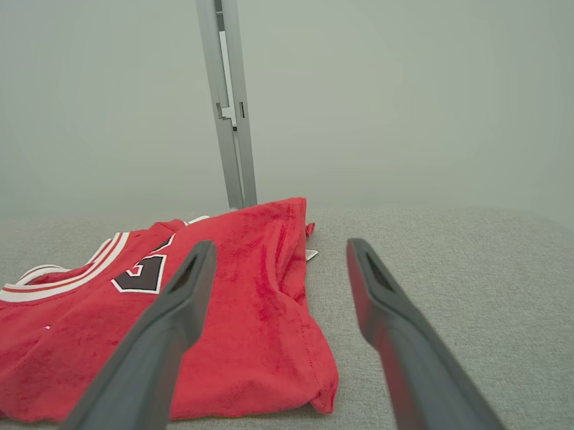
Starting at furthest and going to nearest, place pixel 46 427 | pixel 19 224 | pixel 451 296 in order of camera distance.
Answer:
pixel 19 224 → pixel 451 296 → pixel 46 427

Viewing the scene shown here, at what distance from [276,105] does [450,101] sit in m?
0.36

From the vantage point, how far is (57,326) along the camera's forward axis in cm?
23.5

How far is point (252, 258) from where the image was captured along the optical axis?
0.33m

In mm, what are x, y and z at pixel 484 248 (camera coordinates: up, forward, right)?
(-40, 395, 232)

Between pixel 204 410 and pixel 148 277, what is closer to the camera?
pixel 204 410

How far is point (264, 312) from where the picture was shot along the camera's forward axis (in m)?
0.28

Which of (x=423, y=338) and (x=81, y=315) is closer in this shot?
(x=423, y=338)

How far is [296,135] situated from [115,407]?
0.74 metres

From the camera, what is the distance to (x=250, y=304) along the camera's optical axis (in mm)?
289

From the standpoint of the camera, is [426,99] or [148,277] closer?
[148,277]

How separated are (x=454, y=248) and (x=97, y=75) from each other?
811 millimetres

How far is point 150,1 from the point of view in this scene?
2.195 feet

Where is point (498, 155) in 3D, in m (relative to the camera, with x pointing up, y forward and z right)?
(0.131, 0.744, 0.465)

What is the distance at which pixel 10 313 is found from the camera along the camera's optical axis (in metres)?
0.31

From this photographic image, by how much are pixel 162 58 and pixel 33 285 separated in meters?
0.57

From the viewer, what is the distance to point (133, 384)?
6.0cm

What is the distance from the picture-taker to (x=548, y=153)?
2.403 ft

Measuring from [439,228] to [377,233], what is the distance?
8.5 cm

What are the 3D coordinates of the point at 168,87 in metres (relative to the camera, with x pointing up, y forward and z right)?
(0.291, 0.740, -0.268)

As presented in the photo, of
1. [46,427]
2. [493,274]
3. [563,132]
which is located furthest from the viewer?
[563,132]

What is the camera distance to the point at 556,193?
0.77 metres

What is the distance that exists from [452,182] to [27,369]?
81.7 centimetres
